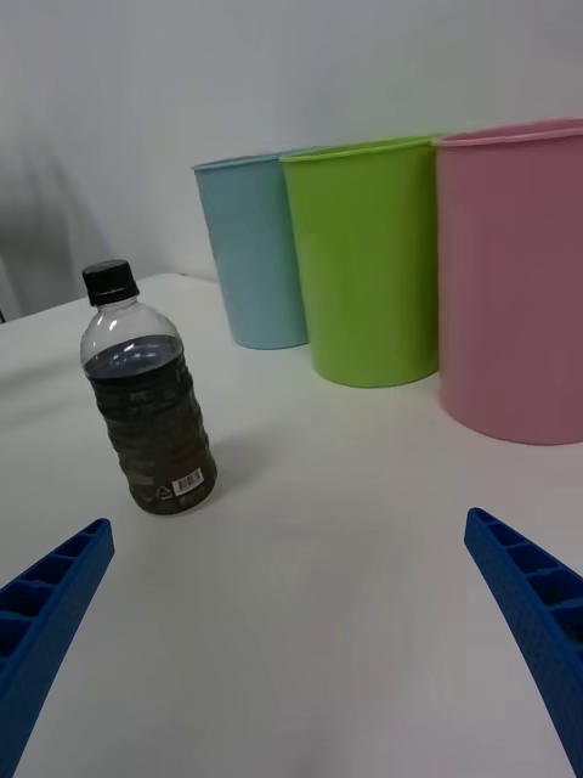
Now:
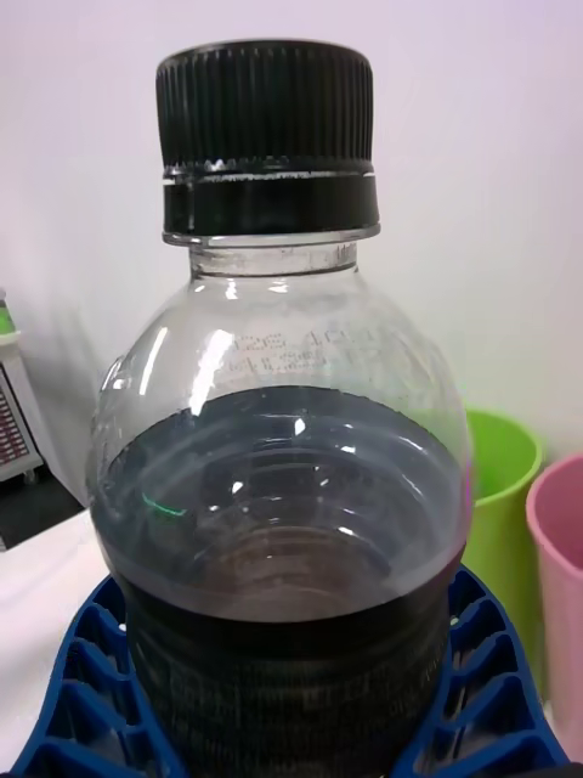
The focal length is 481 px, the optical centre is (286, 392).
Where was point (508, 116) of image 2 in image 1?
out of view
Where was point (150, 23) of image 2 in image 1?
out of view
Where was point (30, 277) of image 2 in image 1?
out of view
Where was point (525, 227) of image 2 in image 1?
out of view
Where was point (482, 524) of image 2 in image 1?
[400, 158]
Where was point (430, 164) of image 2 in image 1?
out of view
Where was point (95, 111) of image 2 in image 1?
out of view
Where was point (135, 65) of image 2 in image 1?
out of view
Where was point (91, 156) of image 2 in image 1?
out of view
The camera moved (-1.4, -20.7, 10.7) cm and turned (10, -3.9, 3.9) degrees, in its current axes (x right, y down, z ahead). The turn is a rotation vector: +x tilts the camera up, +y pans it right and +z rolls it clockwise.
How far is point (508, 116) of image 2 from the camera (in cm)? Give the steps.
Same point in image 1: out of view, so can't triangulate
Depth ≈ 33.6 cm
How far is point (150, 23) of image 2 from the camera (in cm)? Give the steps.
Same point in image 1: out of view, so can't triangulate
Depth ≈ 58.9 cm
